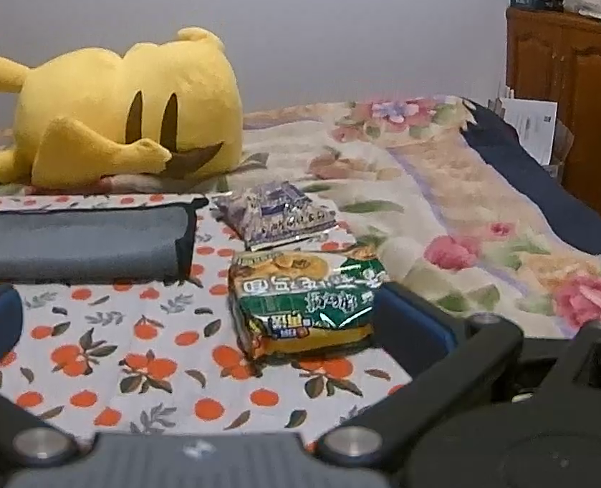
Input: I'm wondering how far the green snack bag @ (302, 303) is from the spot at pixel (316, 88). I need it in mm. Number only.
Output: 1585
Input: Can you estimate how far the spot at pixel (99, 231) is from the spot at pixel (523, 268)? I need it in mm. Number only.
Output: 507
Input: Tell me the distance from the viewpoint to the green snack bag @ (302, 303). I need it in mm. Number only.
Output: 435
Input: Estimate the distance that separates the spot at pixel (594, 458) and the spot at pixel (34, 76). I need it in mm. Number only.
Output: 910
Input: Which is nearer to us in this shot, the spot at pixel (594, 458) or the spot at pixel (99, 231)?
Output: spot at pixel (594, 458)
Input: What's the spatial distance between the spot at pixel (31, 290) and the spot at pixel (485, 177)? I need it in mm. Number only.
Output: 711
